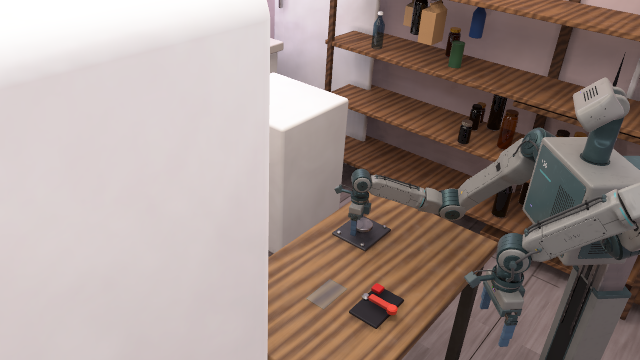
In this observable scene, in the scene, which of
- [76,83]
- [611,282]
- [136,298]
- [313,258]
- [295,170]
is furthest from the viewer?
[295,170]

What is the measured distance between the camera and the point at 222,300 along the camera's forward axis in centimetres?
64.7

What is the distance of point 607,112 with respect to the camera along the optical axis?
4.639 ft

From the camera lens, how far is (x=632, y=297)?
2868 millimetres

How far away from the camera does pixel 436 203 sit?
204.4cm

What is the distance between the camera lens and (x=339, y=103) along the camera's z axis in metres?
3.136

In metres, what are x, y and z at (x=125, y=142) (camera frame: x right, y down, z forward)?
(-0.160, -0.031, 0.456)

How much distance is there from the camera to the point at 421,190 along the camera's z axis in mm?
2058

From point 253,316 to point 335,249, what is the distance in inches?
53.03

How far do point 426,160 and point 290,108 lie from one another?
1244 millimetres

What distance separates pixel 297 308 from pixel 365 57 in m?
2.350

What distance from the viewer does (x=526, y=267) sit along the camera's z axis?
3.866ft

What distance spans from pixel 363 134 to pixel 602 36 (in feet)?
5.417

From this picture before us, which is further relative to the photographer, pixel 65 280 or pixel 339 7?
pixel 339 7

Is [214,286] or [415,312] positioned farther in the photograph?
[415,312]

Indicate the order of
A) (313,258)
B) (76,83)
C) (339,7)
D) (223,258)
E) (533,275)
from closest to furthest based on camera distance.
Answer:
1. (76,83)
2. (223,258)
3. (313,258)
4. (533,275)
5. (339,7)

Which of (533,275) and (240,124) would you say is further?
(533,275)

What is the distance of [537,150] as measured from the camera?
172.6 cm

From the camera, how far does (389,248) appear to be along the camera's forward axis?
207.5 centimetres

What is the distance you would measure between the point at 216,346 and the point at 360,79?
331.3 centimetres

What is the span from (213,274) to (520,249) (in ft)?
2.542

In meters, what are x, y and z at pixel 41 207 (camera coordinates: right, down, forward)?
(-0.210, 0.021, 0.417)

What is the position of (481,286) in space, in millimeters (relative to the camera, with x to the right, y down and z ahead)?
(912, 601, 3123)
